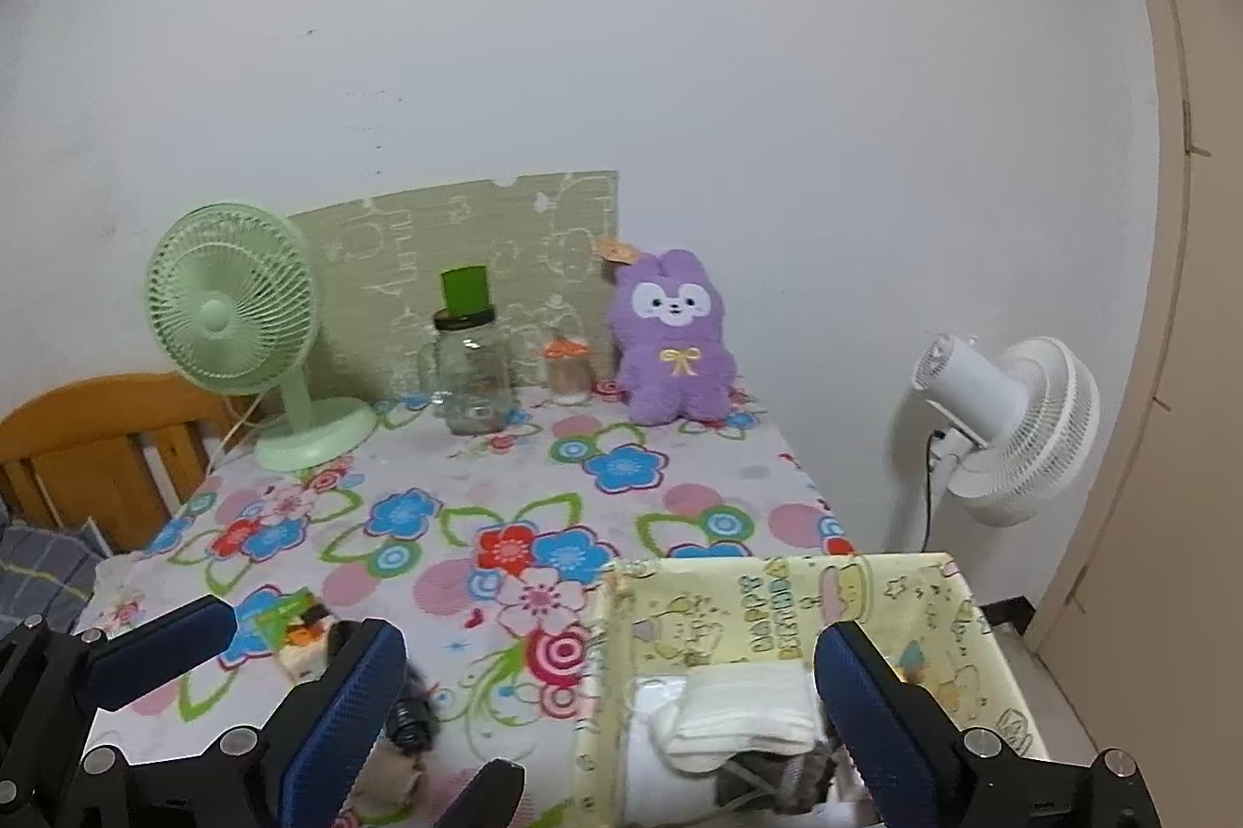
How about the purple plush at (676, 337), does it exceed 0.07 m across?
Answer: Yes
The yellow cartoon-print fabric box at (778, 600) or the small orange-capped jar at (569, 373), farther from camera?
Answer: The small orange-capped jar
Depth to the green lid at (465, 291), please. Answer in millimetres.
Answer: About 554 mm
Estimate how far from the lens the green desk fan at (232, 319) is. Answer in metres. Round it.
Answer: About 0.44 m
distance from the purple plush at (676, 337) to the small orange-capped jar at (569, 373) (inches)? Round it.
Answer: About 6 in
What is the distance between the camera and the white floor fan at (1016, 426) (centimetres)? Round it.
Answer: About 59 cm
